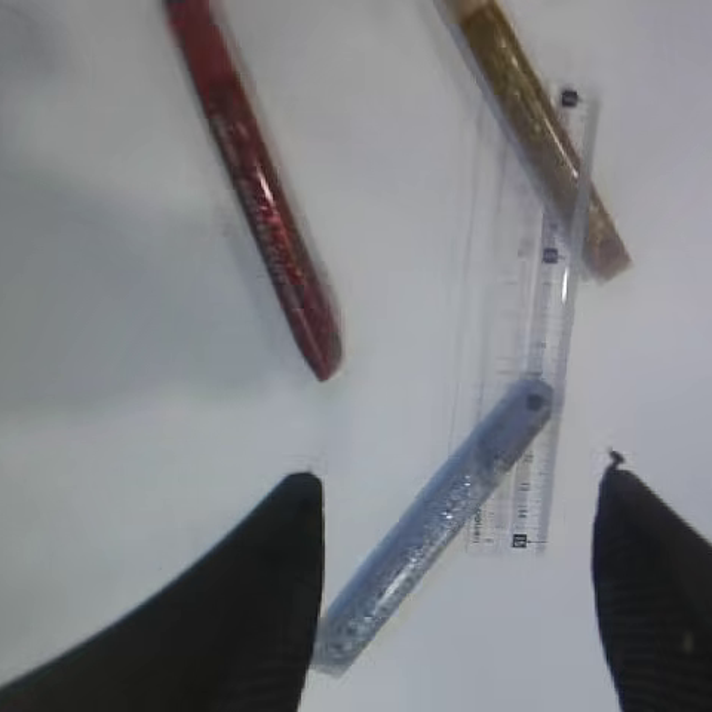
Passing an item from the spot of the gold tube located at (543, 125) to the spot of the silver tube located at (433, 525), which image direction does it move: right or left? left
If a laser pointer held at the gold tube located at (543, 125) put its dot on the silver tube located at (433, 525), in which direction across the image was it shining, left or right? left
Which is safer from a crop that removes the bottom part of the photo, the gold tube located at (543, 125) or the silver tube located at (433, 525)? the gold tube
